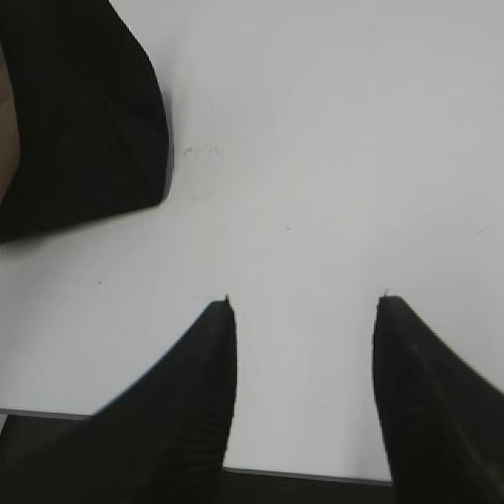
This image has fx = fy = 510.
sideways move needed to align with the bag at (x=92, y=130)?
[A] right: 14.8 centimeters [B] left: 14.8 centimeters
B
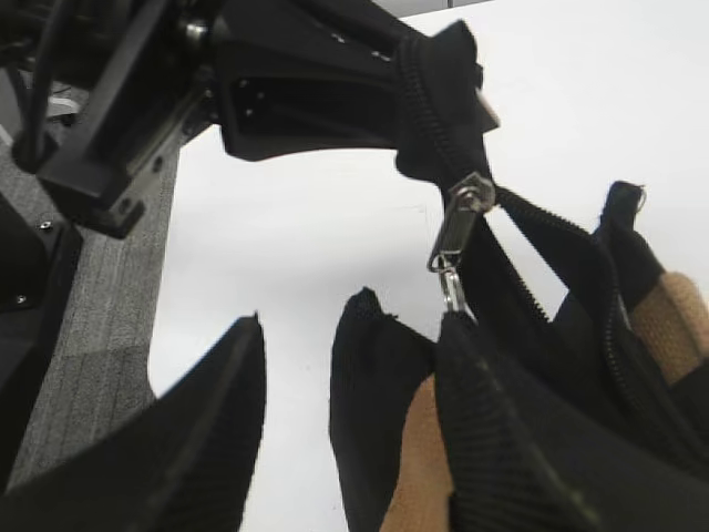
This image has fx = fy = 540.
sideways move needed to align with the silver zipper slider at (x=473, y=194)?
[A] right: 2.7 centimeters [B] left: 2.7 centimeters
A
